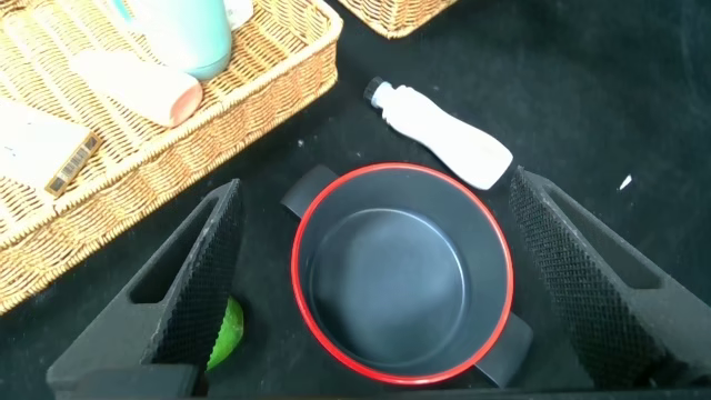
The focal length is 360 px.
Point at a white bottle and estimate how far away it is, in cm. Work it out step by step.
Location: (444, 131)
Endpoints: (371, 81), (501, 175)
Size in pixels = sqrt((501 - 371)^2 + (175 - 81)^2) = 160 px
True size: about 15.0 cm
Distance from the camera = focal length * true size / size in pixels = 360 * 15.0 / 160 = 33.8 cm
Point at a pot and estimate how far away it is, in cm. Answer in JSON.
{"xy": [402, 272], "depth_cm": 30.0}
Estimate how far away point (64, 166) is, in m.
0.292
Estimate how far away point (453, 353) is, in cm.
24.7
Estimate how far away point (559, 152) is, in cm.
36.1
